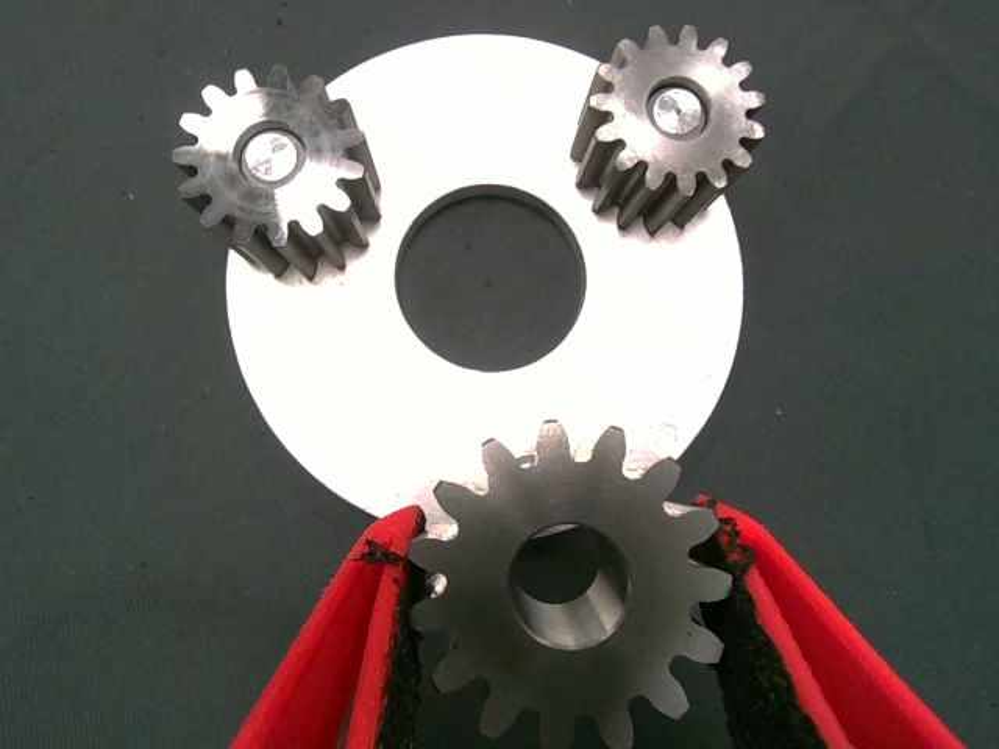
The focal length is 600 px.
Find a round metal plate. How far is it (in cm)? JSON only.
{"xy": [380, 417], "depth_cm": 15.1}
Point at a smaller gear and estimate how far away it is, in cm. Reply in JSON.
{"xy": [278, 167], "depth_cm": 13.0}
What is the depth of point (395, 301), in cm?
15.4
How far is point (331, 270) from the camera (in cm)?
15.3
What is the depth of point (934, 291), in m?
0.171
